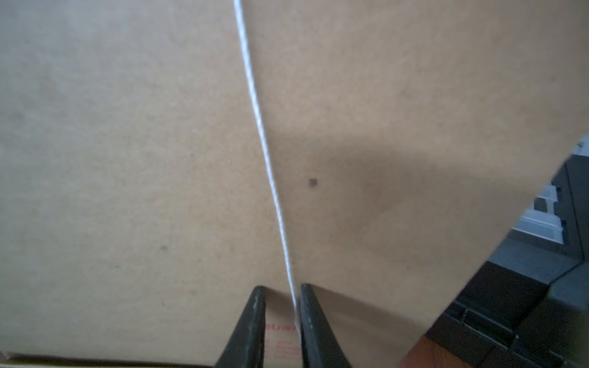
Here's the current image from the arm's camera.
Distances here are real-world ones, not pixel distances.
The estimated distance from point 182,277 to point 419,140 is 4.0 inches.
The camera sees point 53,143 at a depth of 2.4 inches.
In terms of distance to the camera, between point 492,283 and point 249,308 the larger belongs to point 492,283.
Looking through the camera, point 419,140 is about 2.4 inches away.
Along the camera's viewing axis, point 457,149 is 2.4 inches out.
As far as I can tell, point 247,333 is 2.6 inches from the camera.
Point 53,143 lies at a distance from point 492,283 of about 10.8 inches.
